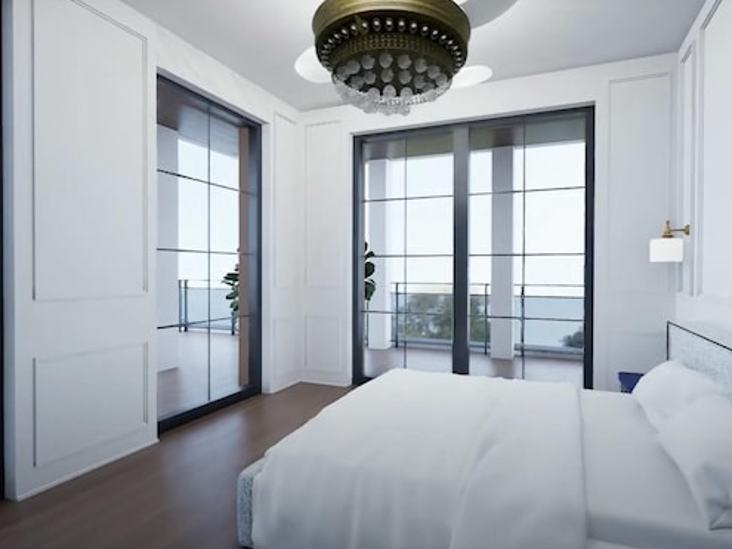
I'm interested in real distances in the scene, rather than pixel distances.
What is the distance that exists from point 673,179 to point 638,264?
0.66 meters

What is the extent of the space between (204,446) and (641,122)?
3961mm

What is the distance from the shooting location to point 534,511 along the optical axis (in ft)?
4.63

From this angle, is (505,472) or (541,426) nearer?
(505,472)

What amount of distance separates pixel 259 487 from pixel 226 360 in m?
3.32

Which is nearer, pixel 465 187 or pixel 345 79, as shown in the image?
pixel 345 79

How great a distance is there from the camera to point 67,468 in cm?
247

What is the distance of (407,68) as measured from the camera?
1.81 m

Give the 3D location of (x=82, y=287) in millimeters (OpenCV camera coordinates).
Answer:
(-1608, 75, 2527)

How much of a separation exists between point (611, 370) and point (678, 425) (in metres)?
2.09

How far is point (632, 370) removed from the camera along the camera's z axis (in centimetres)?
374

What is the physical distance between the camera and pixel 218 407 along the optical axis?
3.79 metres

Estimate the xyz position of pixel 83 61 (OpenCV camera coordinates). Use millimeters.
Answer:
(-1611, -1213, 2519)

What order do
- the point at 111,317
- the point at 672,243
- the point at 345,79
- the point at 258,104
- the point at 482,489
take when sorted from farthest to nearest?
the point at 258,104 > the point at 672,243 > the point at 111,317 > the point at 345,79 > the point at 482,489

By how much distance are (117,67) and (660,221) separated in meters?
3.94

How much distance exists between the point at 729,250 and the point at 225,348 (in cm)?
450

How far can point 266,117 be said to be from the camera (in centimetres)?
420

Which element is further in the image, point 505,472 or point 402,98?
point 402,98

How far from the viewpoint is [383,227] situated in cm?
482

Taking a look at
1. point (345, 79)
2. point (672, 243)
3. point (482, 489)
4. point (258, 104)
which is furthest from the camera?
point (258, 104)

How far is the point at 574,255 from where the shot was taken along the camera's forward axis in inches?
162

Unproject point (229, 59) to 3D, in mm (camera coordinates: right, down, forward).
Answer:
(-1074, -1686, 3549)

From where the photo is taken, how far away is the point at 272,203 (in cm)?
430
